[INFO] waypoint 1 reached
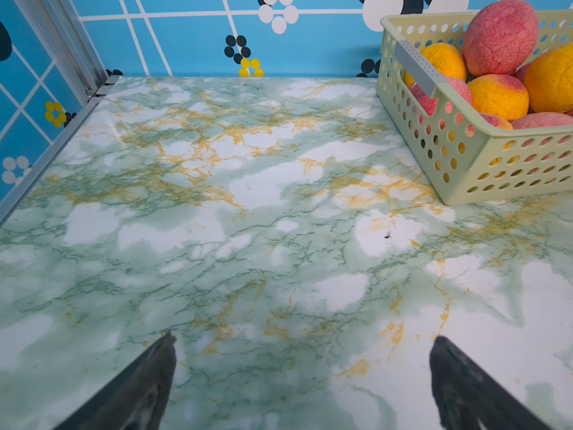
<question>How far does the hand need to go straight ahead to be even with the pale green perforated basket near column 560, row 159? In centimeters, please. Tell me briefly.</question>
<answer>Roughly 13.9 centimetres ahead of the tips.</answer>
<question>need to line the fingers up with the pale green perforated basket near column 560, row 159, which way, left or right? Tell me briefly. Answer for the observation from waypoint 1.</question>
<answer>The answer is right.</answer>
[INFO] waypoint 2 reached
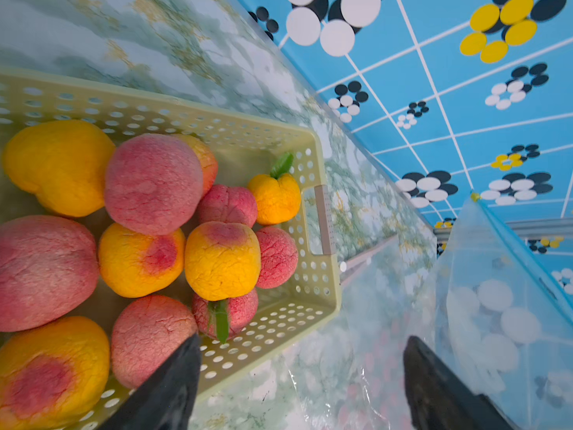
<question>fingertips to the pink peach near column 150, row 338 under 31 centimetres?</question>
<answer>Yes.</answer>
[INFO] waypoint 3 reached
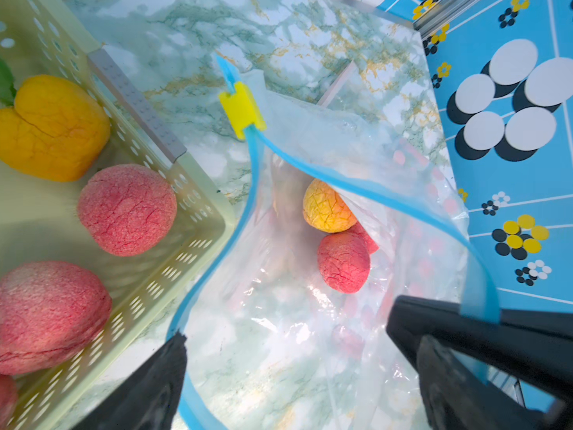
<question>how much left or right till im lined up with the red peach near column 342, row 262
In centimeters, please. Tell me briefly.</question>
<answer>I'd say 4.9 centimetres to the right.</answer>
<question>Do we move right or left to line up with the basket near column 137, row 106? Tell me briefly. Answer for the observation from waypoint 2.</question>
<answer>The basket near column 137, row 106? left.</answer>
